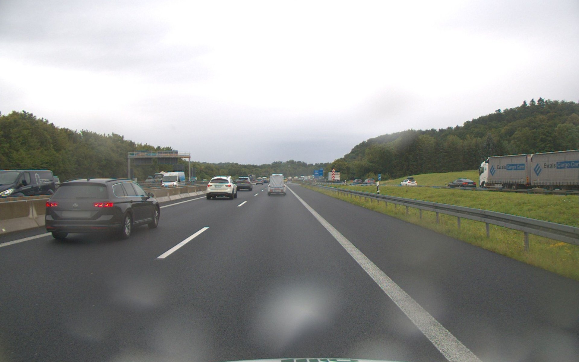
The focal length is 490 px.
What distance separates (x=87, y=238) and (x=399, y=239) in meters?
7.42

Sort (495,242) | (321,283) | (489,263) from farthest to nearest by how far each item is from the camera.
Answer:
(495,242) > (489,263) > (321,283)

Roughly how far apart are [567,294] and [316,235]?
7.42 meters

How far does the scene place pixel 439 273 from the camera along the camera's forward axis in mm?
8093

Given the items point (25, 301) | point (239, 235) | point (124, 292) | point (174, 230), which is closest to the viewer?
point (25, 301)

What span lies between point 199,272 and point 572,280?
593 cm

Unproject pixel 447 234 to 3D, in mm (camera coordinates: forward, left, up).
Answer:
(14092, -4450, -1557)

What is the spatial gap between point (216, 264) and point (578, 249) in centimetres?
683

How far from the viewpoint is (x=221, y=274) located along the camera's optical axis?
7.92 m

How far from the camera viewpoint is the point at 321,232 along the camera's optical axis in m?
14.2

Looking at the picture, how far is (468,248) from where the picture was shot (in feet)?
36.3

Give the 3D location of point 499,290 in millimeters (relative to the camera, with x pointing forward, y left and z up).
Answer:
(6956, -2936, -1523)

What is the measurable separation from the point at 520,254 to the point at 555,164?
44.3 metres

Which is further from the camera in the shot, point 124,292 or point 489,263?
point 489,263

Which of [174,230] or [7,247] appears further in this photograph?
[174,230]

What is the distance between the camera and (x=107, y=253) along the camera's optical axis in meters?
9.90

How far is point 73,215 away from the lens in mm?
10379

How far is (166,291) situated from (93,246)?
4.83 meters

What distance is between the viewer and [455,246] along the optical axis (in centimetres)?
1148

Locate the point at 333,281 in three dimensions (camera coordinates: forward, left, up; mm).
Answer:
(7322, -594, -1478)

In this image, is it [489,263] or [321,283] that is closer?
[321,283]

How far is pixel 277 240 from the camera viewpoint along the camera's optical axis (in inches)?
476

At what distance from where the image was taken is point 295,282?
285 inches
